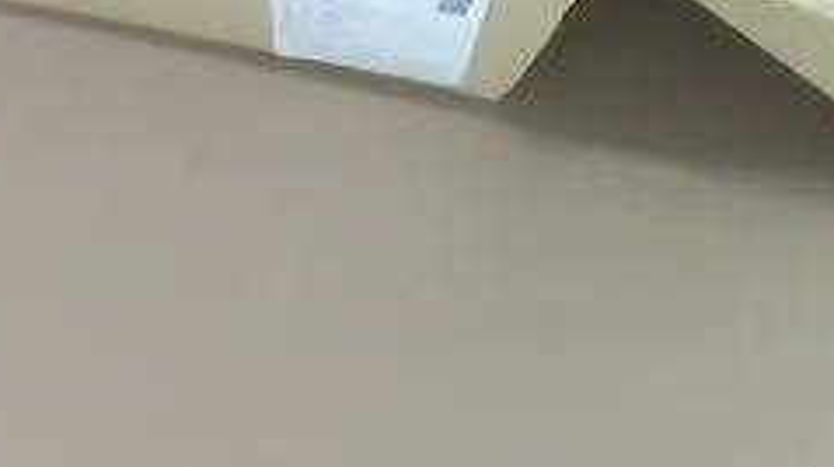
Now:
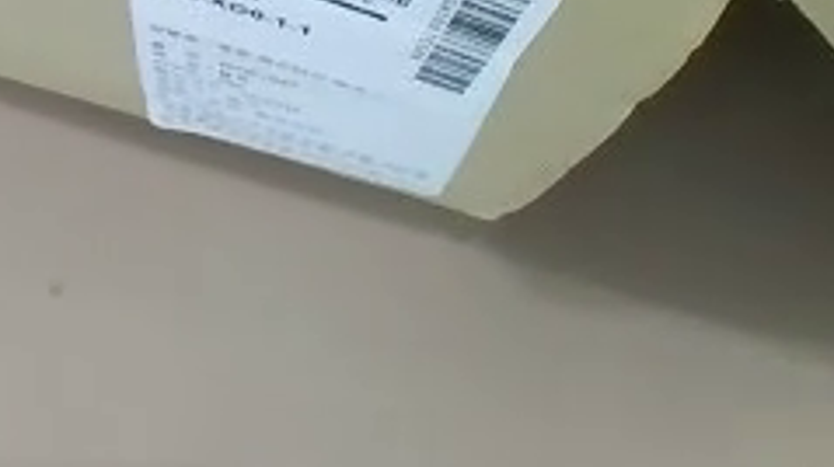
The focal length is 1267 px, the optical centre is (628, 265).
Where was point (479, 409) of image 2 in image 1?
[496, 223]
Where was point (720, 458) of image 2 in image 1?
[660, 250]
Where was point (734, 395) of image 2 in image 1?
[668, 208]
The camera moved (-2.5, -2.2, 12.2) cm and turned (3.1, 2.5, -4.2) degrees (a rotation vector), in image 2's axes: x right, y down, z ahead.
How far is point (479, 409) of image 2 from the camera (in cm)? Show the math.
In image 1: (496, 223)
Lens distortion: small
Corrected for the turn = (496, 223) rotated by (-3.1, -2.5, 4.2) degrees = (441, 280)
Disparity in y = 280 − 409 = -129 px
Pixels from centre = 280 − 265 = 15 px
Depth = (focal length × move down − pixels from centre × move ahead) ÷ disparity = (1267 × (-2.2) − 15 × 12.2) ÷ (-129) = (-2787.4 − 183) ÷ (-129) = -2970.4 ÷ (-129) = 23.0 cm
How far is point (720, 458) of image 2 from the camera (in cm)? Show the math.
In image 1: (660, 250)
Lens distortion: small
Corrected for the turn = (660, 250) rotated by (-3.1, -2.5, 4.2) degrees = (603, 319)
Disparity in y = 319 − 458 = -139 px
Pixels from centre = 319 − 265 = 54 px
Depth = (focal length × move down − pixels from centre × move ahead) ÷ disparity = (1267 × (-2.2) − 54 × 12.2) ÷ (-139) = (-2787.4 − 658.8) ÷ (-139) = -3446.2 ÷ (-139) = 24.8 cm
